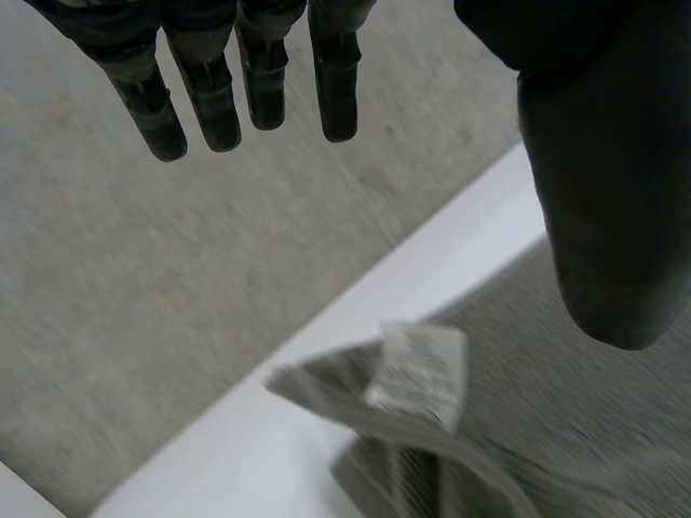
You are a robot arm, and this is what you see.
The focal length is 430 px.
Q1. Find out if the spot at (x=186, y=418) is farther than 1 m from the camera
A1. no

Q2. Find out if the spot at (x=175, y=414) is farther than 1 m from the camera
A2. no

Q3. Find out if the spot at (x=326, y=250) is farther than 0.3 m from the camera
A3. yes

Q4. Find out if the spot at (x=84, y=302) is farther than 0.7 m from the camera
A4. no

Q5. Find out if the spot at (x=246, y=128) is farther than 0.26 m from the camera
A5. yes

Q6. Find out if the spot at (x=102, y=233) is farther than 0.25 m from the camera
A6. yes

